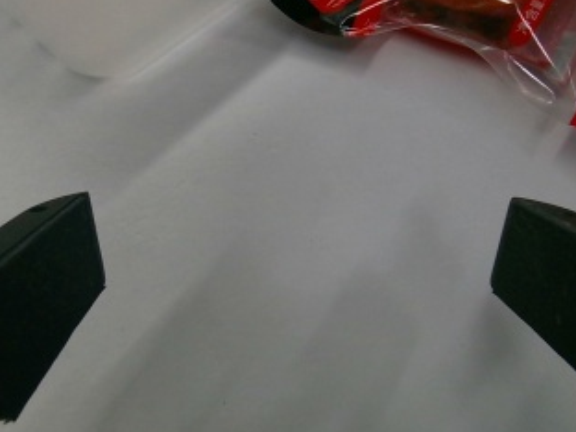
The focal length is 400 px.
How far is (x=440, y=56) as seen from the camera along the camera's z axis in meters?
0.162

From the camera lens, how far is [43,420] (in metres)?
0.111

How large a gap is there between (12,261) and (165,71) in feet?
0.415

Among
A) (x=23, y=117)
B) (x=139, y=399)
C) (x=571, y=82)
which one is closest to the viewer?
(x=139, y=399)

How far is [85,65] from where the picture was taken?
0.511 ft

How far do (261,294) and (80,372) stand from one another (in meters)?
0.059

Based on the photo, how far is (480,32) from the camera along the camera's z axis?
0.145 meters

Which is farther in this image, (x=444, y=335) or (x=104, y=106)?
(x=104, y=106)

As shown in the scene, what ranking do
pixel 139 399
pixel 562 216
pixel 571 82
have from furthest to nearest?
1. pixel 571 82
2. pixel 139 399
3. pixel 562 216

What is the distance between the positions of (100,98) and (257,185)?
0.079m

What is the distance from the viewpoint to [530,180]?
137mm

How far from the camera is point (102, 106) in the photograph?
0.160 metres

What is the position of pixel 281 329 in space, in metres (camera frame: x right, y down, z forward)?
(-0.002, 0.034, 0.119)

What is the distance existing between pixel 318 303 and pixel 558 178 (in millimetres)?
91

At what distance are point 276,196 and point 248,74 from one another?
5.8 cm

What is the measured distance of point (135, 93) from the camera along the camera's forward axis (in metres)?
0.162

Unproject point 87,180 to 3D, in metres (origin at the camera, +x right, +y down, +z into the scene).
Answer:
(-0.074, -0.013, 0.145)

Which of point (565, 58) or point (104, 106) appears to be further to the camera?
point (104, 106)

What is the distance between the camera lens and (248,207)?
0.137m

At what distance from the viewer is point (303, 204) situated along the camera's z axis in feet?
0.447

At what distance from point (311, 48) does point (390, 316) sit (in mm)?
112

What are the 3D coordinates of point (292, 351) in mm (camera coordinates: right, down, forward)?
(1, 39, 116)

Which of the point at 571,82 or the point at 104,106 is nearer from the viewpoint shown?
the point at 571,82
